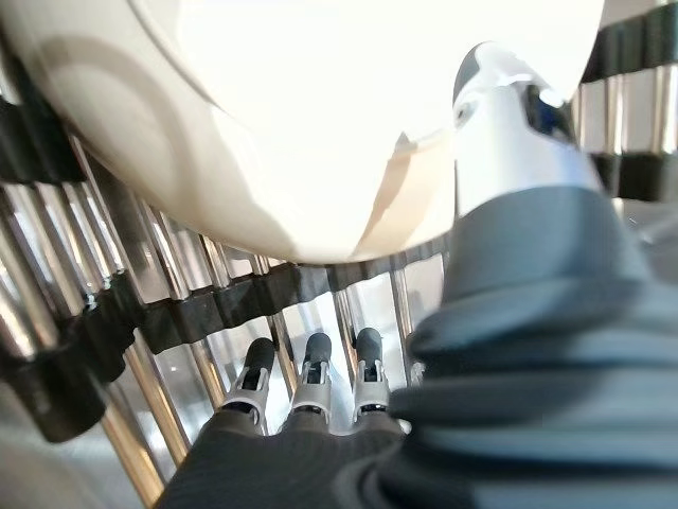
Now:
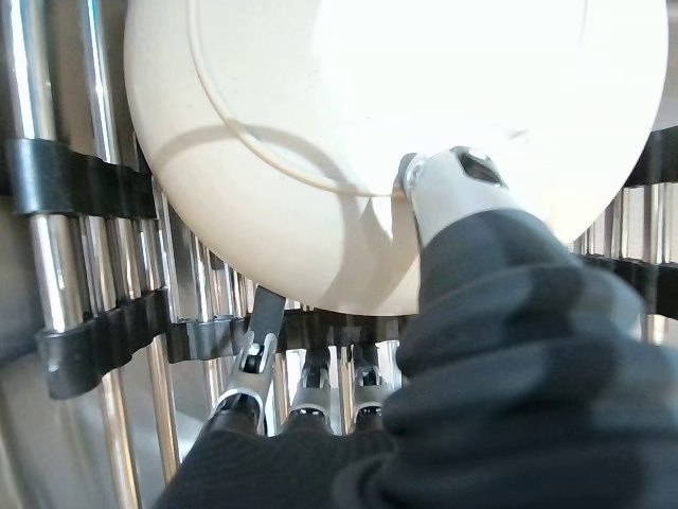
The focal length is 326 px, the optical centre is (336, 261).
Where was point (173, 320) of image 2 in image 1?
[142, 304]
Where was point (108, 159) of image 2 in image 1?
[6, 96]
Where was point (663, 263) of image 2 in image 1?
[623, 152]
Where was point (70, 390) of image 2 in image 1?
[73, 427]
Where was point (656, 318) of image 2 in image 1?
[617, 201]
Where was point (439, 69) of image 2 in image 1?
out of view
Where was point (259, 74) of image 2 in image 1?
out of view
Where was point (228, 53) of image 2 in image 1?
out of view
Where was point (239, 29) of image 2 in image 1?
out of view
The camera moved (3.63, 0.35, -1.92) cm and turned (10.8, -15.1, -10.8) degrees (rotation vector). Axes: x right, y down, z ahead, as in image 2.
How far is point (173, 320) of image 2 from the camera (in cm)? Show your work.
In image 1: (142, 304)
Lens distortion: small
With the camera's turn undone = (142, 304) rotated by (-10.8, 15.1, 10.8) degrees = (231, 333)
Shift in x = 231 − 173 = 58 px
Pixels from centre = 231 − 336 = -105 px
Depth = (focal length × move right − pixels from centre × move ahead) / shift = (326 × 3.63 − (-105) × (-1.92)) / 58 = (1183.38 − 201.6) / 58 = 981.78 / 58 = 16.9 cm
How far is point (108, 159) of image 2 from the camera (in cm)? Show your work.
In image 1: (6, 96)
Lens distortion: small
With the camera's turn undone = (6, 96) rotated by (-10.8, 15.1, 10.8) degrees = (183, 151)
Shift in x = 183 − 108 = 75 px
Pixels from centre = 183 − 336 = -153 px
Depth = (focal length × move right − pixels from centre × move ahead) / shift = (326 × 3.63 − (-153) × (-1.92)) / 75 = (1183.38 − 293.76) / 75 = 889.62 / 75 = 11.9 cm
